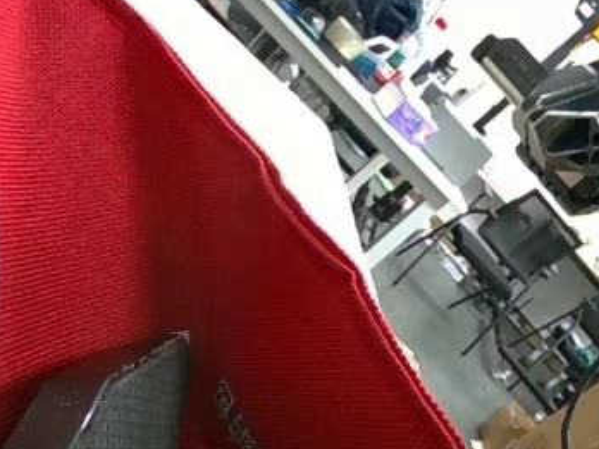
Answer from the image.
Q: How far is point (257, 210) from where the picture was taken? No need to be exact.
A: 10 centimetres or so.
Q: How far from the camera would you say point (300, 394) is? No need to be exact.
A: Maybe 10 centimetres.
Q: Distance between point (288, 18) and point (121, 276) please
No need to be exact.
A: It's about 107 centimetres.
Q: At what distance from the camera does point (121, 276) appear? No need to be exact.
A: Maybe 10 centimetres.
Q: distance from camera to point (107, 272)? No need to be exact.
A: About 10 centimetres from the camera.
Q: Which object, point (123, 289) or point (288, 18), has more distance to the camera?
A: I think point (288, 18).
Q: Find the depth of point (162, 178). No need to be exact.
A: Approximately 11 centimetres.
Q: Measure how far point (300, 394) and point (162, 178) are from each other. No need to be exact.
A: Just about 4 centimetres.
